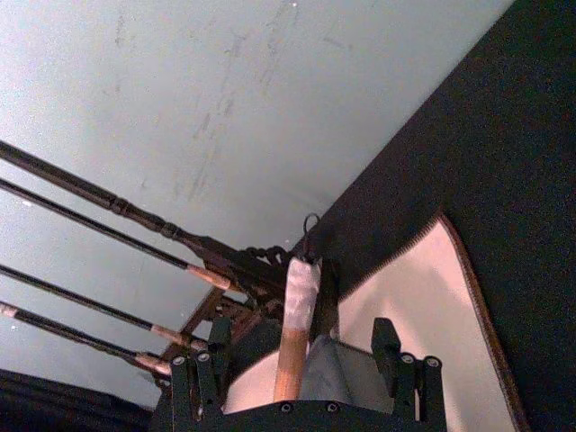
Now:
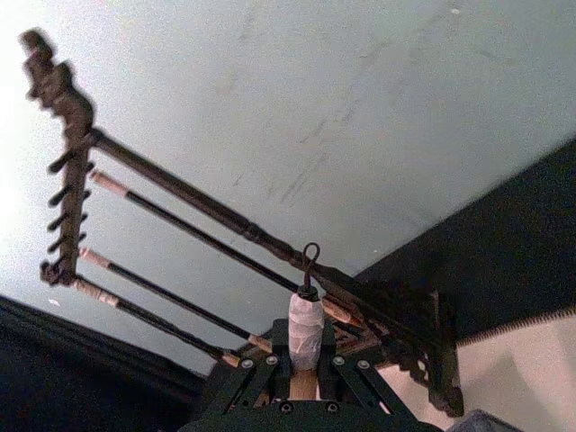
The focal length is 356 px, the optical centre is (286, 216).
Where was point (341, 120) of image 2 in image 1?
[223, 112]
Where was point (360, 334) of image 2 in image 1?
[253, 306]
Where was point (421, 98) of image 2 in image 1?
[287, 85]
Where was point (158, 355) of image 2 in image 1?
[103, 391]
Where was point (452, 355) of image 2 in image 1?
[333, 310]
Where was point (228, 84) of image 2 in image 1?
[113, 86]
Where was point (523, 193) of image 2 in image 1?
[387, 161]
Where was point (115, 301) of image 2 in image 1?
[13, 311]
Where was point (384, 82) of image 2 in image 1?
[252, 72]
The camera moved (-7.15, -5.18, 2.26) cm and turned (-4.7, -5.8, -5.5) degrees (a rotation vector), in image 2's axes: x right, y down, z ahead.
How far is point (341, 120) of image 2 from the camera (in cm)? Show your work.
In image 1: (223, 112)
Lens distortion: small
With the camera's turn undone = (223, 112) rotated by (4.7, 5.8, 5.5) degrees = (270, 77)
Shift in x = 270 - 341 = -71 px
Pixels from centre = 270 - 286 = -16 px
Depth = (focal length × move right - pixels from centre × move ahead) / shift = (356 × (-7.15) - (-16) × 2.26) / (-71) = (-2545.4 - (-36.16)) / (-71) = -2509.24 / (-71) = 35.3 cm
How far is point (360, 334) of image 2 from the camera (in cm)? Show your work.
In image 1: (253, 306)
Lens distortion: small
With the camera's turn undone = (253, 306) rotated by (4.7, 5.8, 5.5) degrees = (282, 273)
Shift in x = 282 - 360 = -78 px
Pixels from centre = 282 - 286 = -4 px
Depth = (focal length × move right - pixels from centre × move ahead) / shift = (356 × (-7.15) - (-4) × 2.26) / (-78) = (-2545.4 - (-9.04)) / (-78) = -2536.36 / (-78) = 32.5 cm
